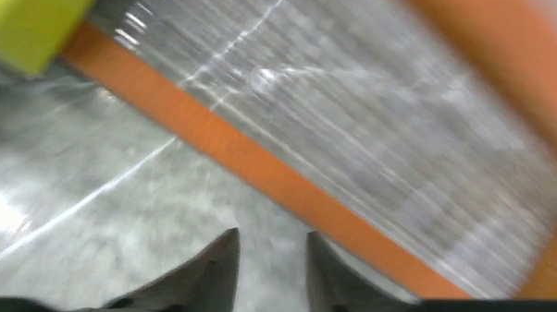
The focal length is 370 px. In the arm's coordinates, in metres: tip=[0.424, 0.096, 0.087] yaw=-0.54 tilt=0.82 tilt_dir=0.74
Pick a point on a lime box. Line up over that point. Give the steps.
Lime box: at (31, 12)
Going straight down, the gripper lands at: (239, 212)
Offset right in the picture ≈ -0.083 m
Offset up in the picture ≈ 0.084 m
Picture right, in the arm's axes = (cos(yaw), sin(yaw)) = (cos(-0.54), sin(-0.54)) = (0.858, -0.514)
Picture up, in the arm's axes = (-sin(yaw), cos(yaw)) = (0.514, 0.858)
Move = offset right × picture right + offset up × picture up = -0.083 × (0.858, -0.514) + 0.084 × (0.514, 0.858) = (-0.028, 0.115) m
New position = tip + move = (0.424, 0.096) + (-0.028, 0.115) = (0.396, 0.211) m
Length of the move = √((-0.028)² + 0.115²) = 0.118 m
Lined up before moving (within 0.02 m)? 0.118 ≥ 0.02, so no
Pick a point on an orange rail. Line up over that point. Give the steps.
Orange rail: at (259, 172)
Going straight down, the gripper lands at: (239, 212)
Offset right in the picture ≈ 0.007 m
Offset up in the picture ≈ 0.025 m
Picture right, in the arm's axes = (cos(yaw), sin(yaw)) = (cos(-0.54), sin(-0.54)) = (0.858, -0.514)
Picture up, in the arm's axes = (-sin(yaw), cos(yaw)) = (0.514, 0.858)
Move = offset right × picture right + offset up × picture up = 0.007 × (0.858, -0.514) + 0.025 × (0.514, 0.858) = (0.019, 0.018) m
New position = tip + move = (0.424, 0.096) + (0.019, 0.018) = (0.443, 0.114) m
Length of the move = √(0.019² + 0.018²) = 0.026 m
Lined up before moving (within 0.02 m)? 0.026 ≥ 0.02, so no
